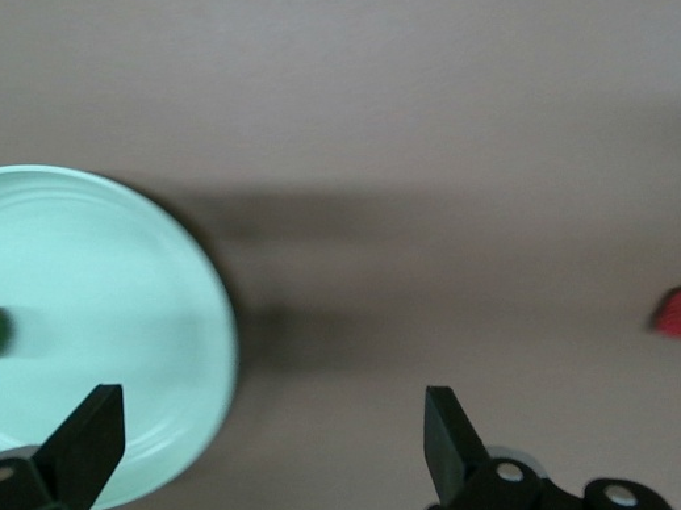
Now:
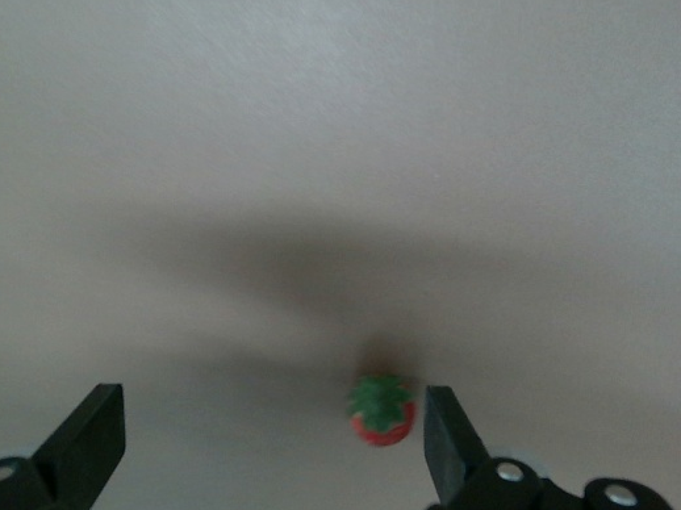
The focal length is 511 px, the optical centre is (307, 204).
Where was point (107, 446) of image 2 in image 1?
on the gripper
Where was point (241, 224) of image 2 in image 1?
[580, 299]
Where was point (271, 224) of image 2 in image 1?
[603, 294]
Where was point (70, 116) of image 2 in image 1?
[439, 249]
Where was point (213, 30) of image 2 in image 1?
[541, 159]
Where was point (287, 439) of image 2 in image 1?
[636, 454]
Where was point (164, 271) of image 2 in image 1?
[526, 348]
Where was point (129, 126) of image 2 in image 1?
[485, 247]
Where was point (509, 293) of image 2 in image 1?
out of view
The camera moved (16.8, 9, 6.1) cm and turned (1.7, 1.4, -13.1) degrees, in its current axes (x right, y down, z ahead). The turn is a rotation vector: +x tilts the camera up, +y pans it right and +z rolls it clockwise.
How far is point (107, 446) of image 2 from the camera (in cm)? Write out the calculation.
Same point in image 1: it moves with the camera, so can't triangulate
Depth ≈ 13.8 cm
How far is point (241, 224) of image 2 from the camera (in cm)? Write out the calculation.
Same point in image 1: (580, 299)
Lens distortion: small
Corrected for the turn = (580, 299) rotated by (-1.7, -1.4, 13.1) degrees = (536, 371)
Parallax in x = 536 - 241 = 295 px
Pixels from centre = 536 - 307 = 229 px
Depth = (focal length * move right - pixels from centre * move ahead) / parallax = (511 * 16.8 - 229 * 6.1) / 295 = (8584.8 - 1396.9) / 295 = 7187.9 / 295 = 24.4 cm
